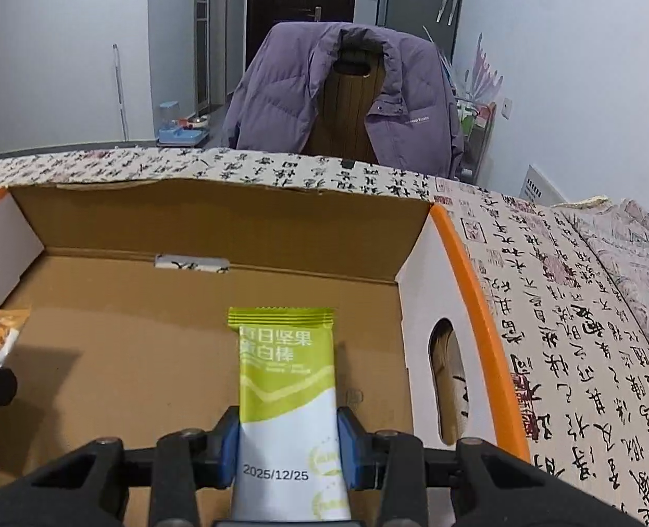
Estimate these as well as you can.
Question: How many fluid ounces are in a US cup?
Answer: 8 fluid ounces

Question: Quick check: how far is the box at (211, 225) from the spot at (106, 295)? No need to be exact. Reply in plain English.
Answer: That's roughly 88 millimetres.

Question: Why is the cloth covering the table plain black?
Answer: It isn't plain black; it's a pale cloth covered in dark written characters.

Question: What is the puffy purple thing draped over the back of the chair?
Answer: A padded jacket

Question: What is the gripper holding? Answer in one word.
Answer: Packet

